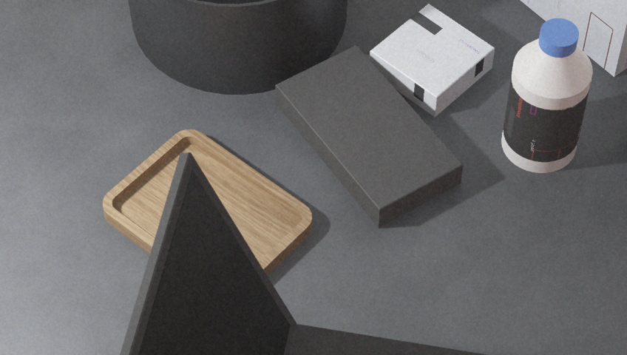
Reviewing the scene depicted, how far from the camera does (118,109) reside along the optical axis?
1.38m

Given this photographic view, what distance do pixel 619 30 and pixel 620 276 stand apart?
0.22 m

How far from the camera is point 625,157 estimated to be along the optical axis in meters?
1.35

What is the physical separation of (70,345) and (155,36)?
0.939 feet

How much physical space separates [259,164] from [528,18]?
0.29 meters

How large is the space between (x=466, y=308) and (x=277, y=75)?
271 millimetres

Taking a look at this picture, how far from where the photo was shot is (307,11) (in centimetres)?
133.3

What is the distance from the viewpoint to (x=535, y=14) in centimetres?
144.8

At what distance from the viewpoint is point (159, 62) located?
1.40 meters

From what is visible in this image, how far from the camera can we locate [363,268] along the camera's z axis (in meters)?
1.28

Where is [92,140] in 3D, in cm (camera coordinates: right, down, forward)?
(-18.7, -3.1, 135.9)

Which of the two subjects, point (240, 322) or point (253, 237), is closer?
point (240, 322)

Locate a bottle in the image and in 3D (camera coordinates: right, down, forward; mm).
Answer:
(547, 99), at (184, -62, 1264)

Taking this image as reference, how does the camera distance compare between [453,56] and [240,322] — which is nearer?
[240,322]

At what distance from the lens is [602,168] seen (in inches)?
52.90

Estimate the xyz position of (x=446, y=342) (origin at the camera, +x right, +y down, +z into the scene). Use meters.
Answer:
(0.103, 0.127, 1.242)

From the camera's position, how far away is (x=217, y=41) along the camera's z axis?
133.3 centimetres
